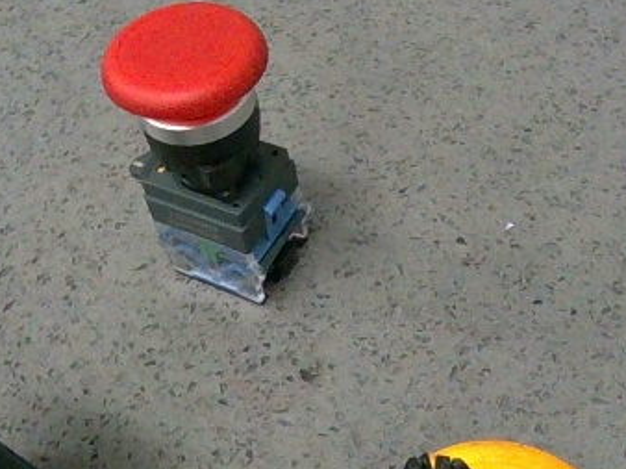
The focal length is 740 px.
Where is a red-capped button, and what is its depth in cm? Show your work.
Location: (189, 58)
Edges: (102, 63), (265, 63)
Span in pixels = 265 - 102 = 163 px
Real span: about 3.8 cm
Depth = focal length * real span / span in pixels = 740 * 3.8 / 163 = 17.3 cm
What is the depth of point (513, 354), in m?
0.212
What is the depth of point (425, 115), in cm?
26.8
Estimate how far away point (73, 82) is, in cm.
28.8
